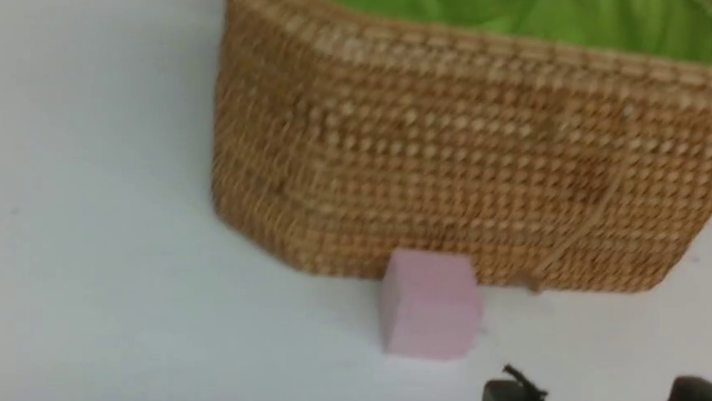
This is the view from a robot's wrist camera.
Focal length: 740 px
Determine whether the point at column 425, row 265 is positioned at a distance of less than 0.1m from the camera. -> no
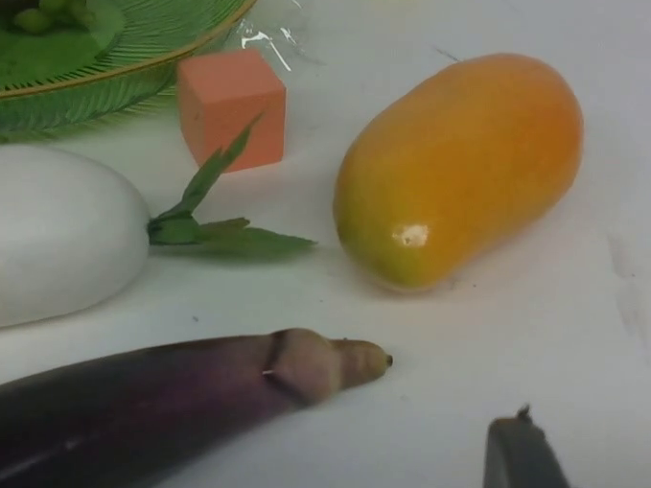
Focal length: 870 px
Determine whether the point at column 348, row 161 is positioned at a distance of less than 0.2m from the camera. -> no
